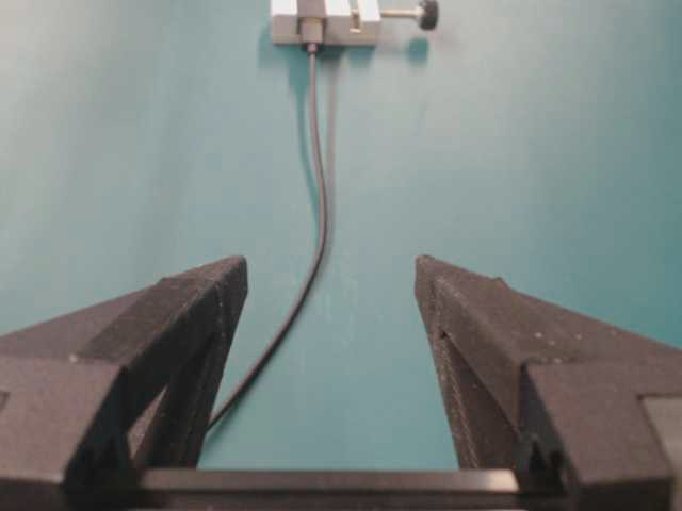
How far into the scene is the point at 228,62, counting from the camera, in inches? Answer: 17.6
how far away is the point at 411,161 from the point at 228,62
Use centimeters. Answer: 13.9
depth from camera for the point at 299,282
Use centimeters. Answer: 35.2
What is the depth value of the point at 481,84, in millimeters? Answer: 462
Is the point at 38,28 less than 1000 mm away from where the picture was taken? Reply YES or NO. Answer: YES
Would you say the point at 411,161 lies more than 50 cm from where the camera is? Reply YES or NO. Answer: NO
